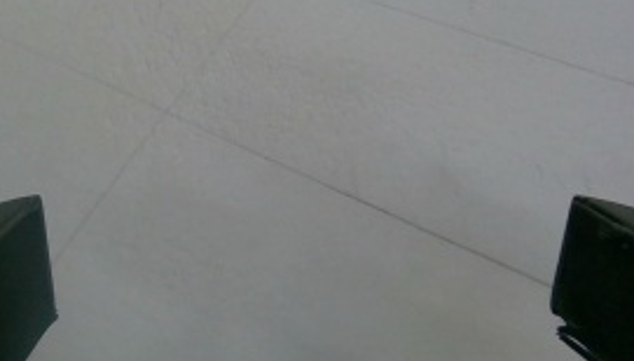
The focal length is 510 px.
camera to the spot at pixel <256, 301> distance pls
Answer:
175 mm
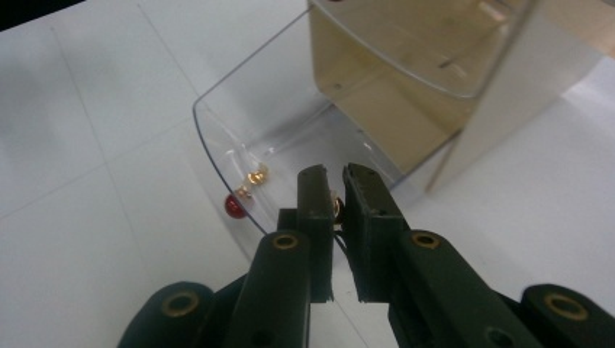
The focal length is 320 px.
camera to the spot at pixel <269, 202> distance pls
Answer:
222 mm
